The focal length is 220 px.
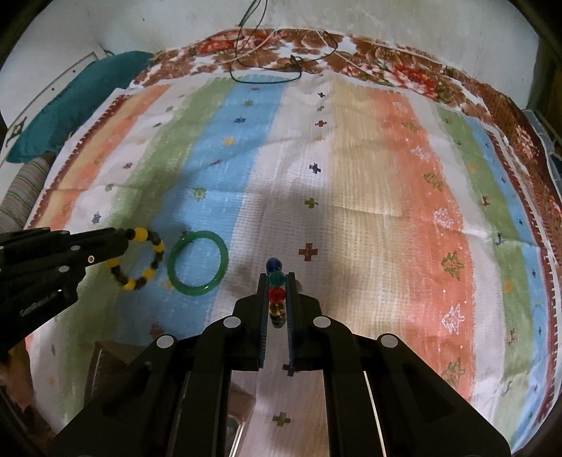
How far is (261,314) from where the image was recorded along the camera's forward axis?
0.086m

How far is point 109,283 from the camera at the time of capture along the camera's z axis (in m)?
0.204

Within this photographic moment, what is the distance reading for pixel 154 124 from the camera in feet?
1.189

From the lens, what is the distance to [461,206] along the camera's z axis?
0.248 meters

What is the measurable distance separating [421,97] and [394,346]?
2.050ft

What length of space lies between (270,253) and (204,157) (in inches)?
7.37

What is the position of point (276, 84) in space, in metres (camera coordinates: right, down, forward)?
(-0.010, -0.329, 0.411)

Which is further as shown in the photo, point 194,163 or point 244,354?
point 194,163

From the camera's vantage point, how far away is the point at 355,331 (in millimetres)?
180

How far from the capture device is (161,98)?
42.5 cm

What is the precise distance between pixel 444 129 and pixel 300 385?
0.547 m

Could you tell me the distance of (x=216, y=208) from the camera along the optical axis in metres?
0.253

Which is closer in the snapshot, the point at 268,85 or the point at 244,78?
the point at 268,85

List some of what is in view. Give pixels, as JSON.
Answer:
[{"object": "teal cushion", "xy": [70, 102]}, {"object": "multicoloured bead bracelet", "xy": [275, 292]}]

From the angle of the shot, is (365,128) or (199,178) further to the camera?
(365,128)

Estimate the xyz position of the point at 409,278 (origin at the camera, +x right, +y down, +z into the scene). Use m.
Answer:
(0.140, 0.053, 0.201)

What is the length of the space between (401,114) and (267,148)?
314 millimetres

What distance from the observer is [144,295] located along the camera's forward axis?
0.202m
